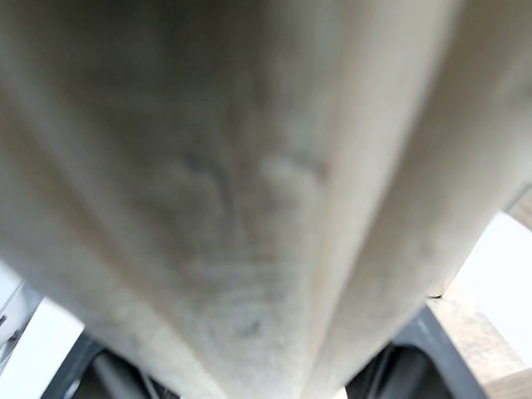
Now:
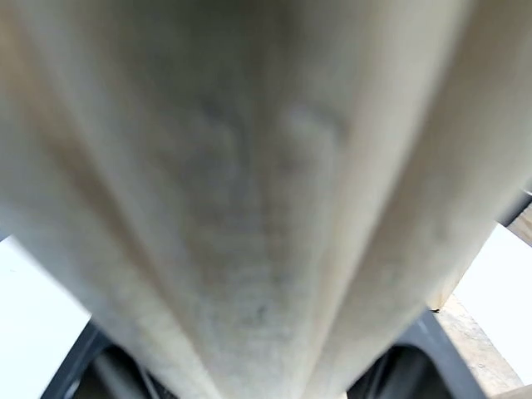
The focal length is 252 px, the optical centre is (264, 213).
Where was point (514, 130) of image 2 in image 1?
out of view
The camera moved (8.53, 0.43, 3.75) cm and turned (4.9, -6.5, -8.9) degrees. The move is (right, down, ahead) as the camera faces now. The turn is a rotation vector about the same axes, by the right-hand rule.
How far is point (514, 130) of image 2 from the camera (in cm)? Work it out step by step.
Same point in image 1: out of view, so can't triangulate
Depth ~ 3.8 cm
